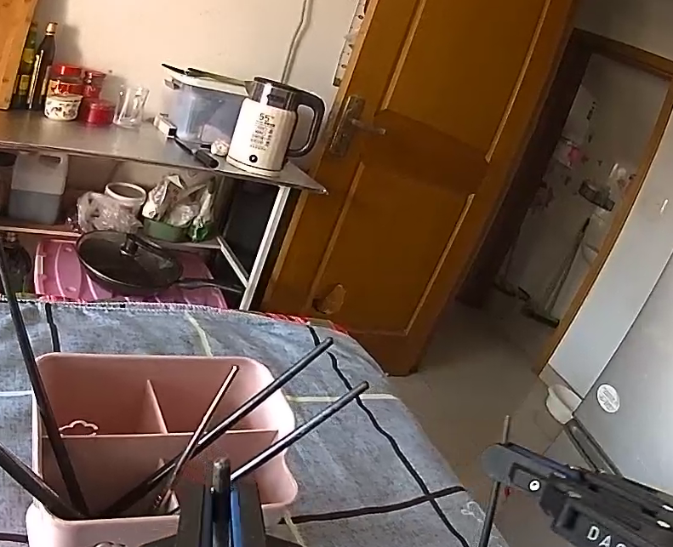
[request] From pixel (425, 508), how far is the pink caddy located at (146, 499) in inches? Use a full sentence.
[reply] distance from pixel (425, 508) to the pink caddy located at (146, 499) is roughly 12.1 inches
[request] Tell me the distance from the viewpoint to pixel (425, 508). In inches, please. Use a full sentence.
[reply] The range from the camera to pixel (425, 508) is 18.6 inches.
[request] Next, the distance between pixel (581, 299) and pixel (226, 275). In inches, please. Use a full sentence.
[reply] Going straight from pixel (581, 299) to pixel (226, 275) covers 82.4 inches.
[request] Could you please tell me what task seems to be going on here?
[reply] The gripper seems to be picking up or placing sticks in a divided holder.
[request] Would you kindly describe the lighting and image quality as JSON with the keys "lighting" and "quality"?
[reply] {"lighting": "indoor, moderately bright", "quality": "slightly soft but clear enough to make out objects"}
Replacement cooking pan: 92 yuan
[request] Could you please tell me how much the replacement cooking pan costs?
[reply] The replacement cooking pan costs 92 yuan.
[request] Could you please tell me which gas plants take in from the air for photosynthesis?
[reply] Plants take in carbon dioxide for photosynthesis.
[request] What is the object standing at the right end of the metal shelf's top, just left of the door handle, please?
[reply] An electric kettle
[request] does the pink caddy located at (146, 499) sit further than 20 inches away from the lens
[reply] No.
